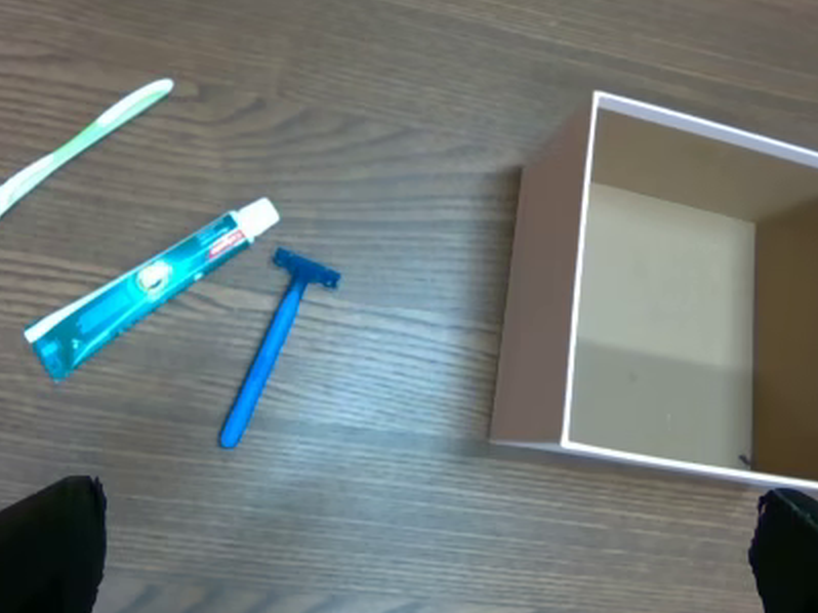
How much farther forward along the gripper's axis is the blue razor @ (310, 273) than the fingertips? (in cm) 27.8 cm
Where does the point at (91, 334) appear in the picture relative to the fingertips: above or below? above
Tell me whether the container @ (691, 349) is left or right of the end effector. right
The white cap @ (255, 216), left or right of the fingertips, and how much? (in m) left 0.101 m
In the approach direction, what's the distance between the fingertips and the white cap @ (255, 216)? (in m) 0.283 m
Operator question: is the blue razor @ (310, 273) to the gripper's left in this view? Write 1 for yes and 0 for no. 1
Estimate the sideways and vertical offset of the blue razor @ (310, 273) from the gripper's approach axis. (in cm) left 7.1 cm, down 9.7 cm
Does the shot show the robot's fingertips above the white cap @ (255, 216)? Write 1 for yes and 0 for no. 0
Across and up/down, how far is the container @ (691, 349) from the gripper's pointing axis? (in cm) right 17.5 cm, down 16.9 cm
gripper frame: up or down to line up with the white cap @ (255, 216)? down
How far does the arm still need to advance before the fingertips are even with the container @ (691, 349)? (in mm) 311 mm
